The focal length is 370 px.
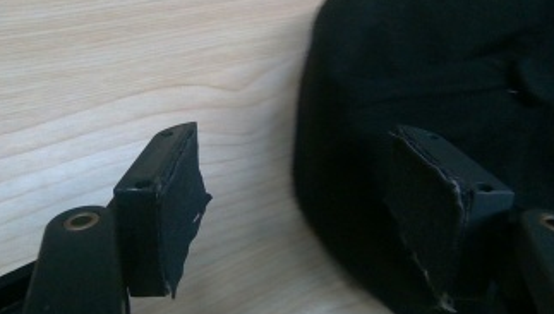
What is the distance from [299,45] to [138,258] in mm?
161

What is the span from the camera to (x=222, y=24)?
20.2 cm

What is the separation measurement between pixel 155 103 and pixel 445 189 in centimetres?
13.8

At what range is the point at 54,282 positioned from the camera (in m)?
0.055

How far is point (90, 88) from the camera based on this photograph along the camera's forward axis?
0.171 metres

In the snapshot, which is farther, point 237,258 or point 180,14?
point 180,14

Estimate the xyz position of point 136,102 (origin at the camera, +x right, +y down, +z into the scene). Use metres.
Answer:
(-0.067, -0.026, 0.173)

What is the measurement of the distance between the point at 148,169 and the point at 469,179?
6.6cm

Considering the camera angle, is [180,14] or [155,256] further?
[180,14]

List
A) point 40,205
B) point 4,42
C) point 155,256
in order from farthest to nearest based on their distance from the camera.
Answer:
1. point 4,42
2. point 40,205
3. point 155,256

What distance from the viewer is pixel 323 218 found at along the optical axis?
15.6 cm

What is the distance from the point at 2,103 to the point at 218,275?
4.84 inches

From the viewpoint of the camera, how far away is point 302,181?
0.162 metres

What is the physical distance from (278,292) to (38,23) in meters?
0.175

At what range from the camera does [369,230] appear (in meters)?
0.138

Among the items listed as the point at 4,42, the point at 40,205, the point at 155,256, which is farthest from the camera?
the point at 4,42

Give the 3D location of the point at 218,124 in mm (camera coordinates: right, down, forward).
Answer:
(-28, -16, 177)

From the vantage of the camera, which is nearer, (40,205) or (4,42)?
(40,205)

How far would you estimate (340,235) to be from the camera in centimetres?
15.2

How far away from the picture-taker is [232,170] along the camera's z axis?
169mm

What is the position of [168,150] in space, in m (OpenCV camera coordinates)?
(-0.026, -0.002, 0.087)

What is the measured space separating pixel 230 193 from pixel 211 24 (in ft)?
0.317

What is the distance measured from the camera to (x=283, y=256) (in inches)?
6.22
